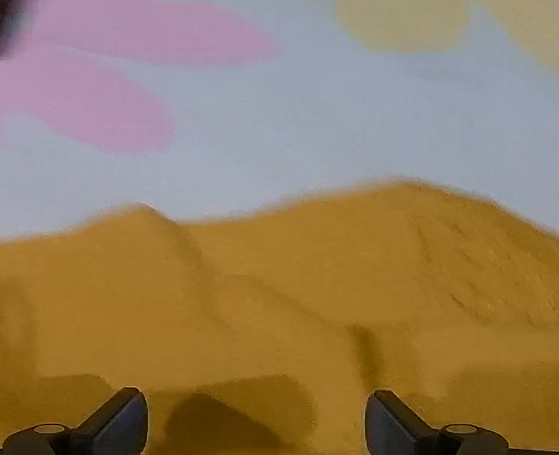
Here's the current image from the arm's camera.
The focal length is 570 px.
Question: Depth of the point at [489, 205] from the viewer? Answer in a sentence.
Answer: I'd estimate 252 mm.

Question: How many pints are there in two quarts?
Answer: There are four pints in two quarts.

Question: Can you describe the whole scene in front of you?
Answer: A wrinkled mustard-yellow cloth fills the lower part of the view, with soft folds and shadows across it. Behind it is a pale bluish-white fabric printed with pink and yellow rounded shapes. The two dark fingers of my gripper poke in at the bottom, and the picture is a bit blurry.

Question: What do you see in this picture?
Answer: I see a rumpled mustard-yellow cloth lying on a pale fabric with pink and yellow petal-like shapes, with the dark tips of my gripper at the bottom edge.

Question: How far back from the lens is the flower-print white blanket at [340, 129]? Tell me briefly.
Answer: Looks like 277 mm.

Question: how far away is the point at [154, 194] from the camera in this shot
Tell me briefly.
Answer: Around 237 mm.

